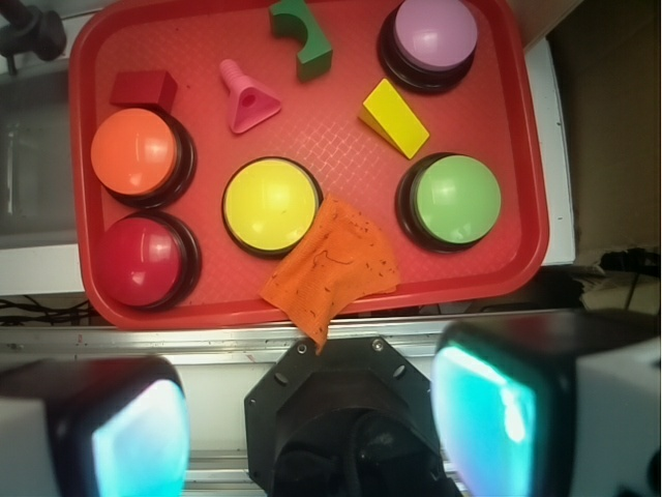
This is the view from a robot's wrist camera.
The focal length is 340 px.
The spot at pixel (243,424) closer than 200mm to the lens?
no

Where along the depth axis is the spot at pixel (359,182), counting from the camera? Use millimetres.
approximately 297mm

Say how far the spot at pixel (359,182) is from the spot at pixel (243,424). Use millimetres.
approximately 228mm

